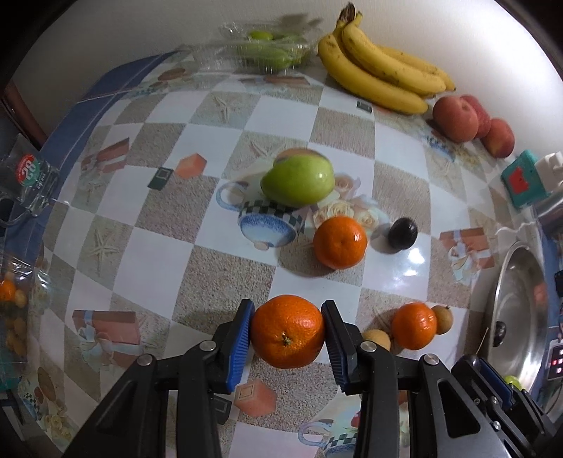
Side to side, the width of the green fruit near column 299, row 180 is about 3.9 cm.
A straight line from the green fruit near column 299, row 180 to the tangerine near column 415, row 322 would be 12.7 cm long.
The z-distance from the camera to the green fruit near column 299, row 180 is 14.4 cm.
